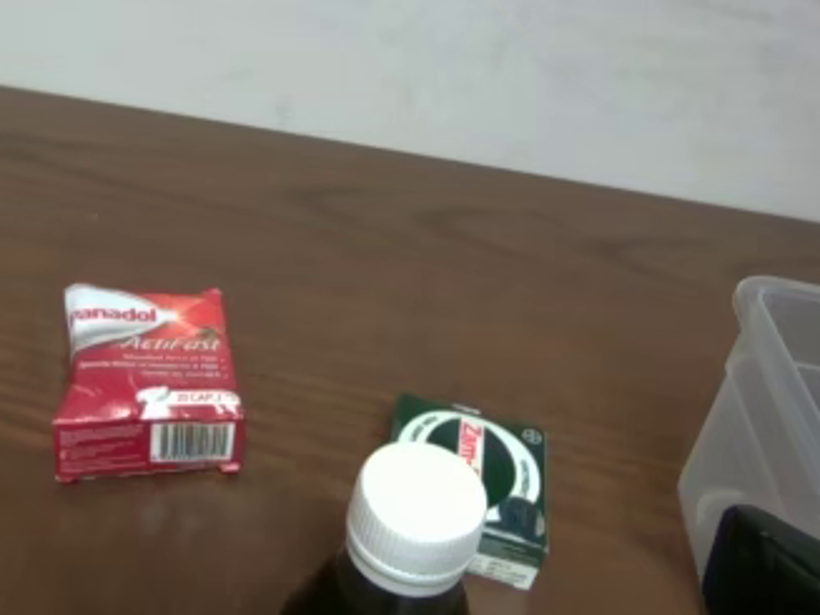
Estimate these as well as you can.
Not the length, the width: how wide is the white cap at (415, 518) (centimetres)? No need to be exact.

3 cm.

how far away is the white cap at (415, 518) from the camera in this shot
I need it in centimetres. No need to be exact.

18 cm.

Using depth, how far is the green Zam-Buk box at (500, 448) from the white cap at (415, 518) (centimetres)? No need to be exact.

15 cm.

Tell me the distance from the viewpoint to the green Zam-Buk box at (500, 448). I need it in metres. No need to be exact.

0.32 m.

